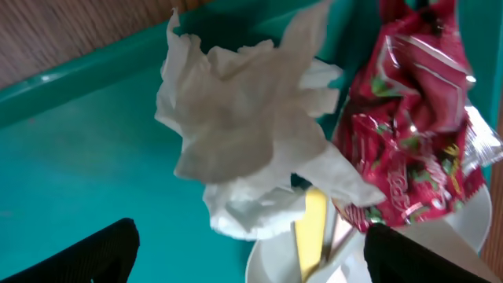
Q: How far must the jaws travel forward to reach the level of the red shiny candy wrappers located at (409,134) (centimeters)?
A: approximately 4.1 cm
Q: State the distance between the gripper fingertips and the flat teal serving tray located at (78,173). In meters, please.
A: approximately 0.117 m
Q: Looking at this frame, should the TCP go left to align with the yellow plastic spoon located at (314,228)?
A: no
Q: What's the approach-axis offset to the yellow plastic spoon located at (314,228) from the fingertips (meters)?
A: approximately 0.060 m
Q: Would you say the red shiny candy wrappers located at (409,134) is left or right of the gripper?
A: right
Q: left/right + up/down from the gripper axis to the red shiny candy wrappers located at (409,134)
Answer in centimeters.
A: 7.7 cm right and 2.1 cm up
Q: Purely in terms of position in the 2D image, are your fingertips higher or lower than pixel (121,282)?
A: higher
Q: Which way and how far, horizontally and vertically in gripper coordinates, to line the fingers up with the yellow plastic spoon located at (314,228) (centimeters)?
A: 4.3 cm right and 5.7 cm down
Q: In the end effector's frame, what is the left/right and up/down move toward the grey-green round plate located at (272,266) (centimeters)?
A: 1.6 cm right and 10.0 cm down
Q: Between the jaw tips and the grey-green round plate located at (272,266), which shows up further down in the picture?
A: the grey-green round plate located at (272,266)
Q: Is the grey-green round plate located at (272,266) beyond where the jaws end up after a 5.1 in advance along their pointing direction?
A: no
